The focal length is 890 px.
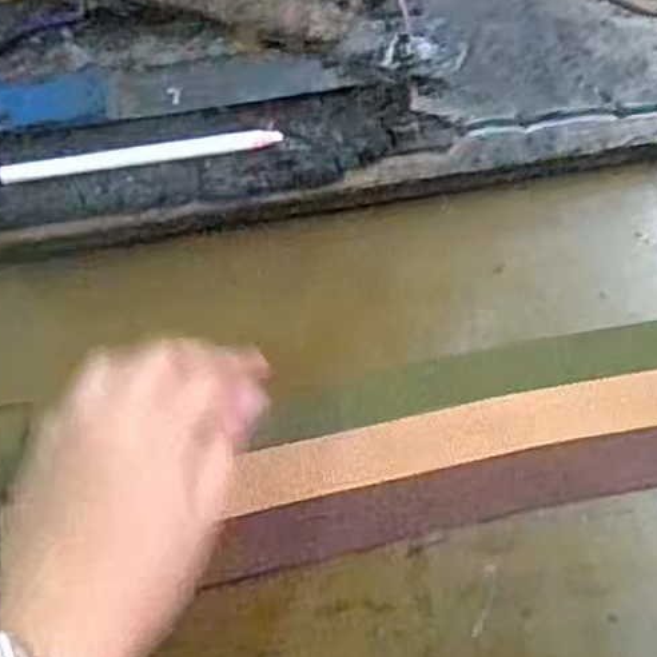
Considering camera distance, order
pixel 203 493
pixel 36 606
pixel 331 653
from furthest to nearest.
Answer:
1. pixel 331 653
2. pixel 203 493
3. pixel 36 606

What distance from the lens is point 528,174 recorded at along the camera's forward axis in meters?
0.446

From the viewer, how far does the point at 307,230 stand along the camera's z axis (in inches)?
17.60

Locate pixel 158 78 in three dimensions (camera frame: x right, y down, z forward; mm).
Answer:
(-84, -124, 440)

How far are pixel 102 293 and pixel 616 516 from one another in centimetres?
26.2

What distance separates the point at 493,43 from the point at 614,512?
9.85 inches

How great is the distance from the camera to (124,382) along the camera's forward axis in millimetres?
365

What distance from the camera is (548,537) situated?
1.318ft

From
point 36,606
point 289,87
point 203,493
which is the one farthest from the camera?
point 289,87

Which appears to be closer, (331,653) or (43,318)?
(331,653)

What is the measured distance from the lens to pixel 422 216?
0.450 meters

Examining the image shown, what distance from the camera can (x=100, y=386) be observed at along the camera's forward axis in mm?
367

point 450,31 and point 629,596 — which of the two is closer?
point 629,596

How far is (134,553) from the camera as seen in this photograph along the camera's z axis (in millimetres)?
331

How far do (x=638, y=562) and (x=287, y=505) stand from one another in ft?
0.515

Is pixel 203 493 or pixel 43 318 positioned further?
pixel 43 318

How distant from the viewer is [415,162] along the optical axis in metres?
0.446

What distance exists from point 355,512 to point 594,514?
0.352 ft

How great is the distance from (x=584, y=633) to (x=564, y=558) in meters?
0.030

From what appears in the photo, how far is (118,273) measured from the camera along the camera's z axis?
0.449 meters

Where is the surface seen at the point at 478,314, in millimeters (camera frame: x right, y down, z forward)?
(77, -7, 452)

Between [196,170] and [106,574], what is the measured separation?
201 mm

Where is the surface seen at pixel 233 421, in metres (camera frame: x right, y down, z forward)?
(-0.037, 0.036, 0.375)
